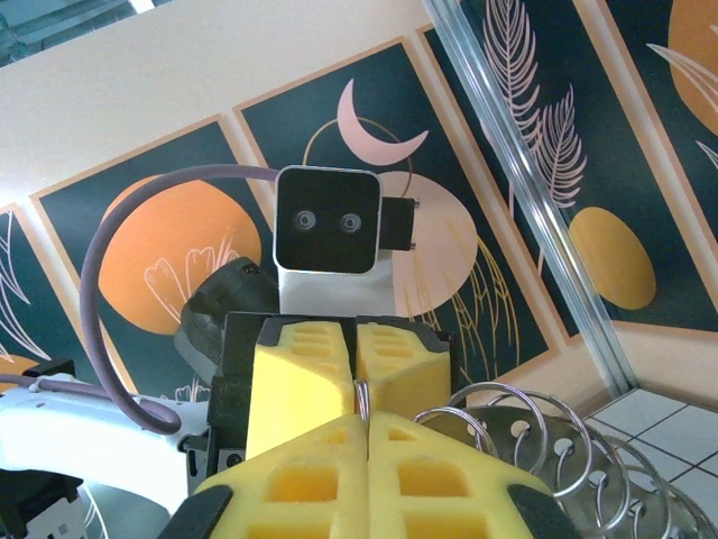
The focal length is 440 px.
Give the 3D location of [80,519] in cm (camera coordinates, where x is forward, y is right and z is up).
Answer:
(38.3, -24.3, -21.4)

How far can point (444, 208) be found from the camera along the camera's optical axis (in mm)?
782

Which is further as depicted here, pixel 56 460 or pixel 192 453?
pixel 56 460

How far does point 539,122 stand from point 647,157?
20.0cm

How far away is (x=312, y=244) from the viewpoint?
0.180 meters

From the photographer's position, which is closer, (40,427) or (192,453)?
(192,453)

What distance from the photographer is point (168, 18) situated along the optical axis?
0.717 metres

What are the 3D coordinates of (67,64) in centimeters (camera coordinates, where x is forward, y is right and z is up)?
(69.6, -46.1, 33.2)

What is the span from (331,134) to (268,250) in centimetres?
22.7

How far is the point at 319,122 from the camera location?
75.6cm

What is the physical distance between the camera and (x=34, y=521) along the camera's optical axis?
355mm

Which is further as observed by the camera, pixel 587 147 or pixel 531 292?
pixel 531 292

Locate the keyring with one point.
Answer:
(540, 438)

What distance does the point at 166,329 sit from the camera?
72.0cm

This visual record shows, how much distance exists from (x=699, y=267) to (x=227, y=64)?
75.5cm

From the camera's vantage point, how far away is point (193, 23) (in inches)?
28.50

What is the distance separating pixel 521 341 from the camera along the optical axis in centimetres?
79.2

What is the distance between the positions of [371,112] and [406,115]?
0.203 ft
